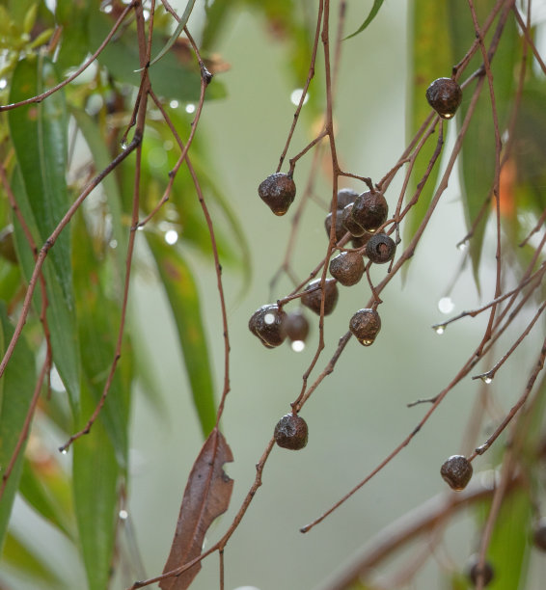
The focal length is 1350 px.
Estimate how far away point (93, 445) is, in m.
0.331
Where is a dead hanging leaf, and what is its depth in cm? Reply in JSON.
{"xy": [200, 509], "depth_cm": 25.4}
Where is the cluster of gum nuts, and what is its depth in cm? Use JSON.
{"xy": [341, 266], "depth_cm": 23.9}
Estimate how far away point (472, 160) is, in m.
0.314
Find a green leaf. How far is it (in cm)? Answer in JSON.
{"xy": [45, 204], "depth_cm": 28.6}
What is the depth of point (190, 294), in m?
0.362
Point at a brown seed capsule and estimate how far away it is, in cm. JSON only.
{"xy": [278, 192], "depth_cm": 24.3}
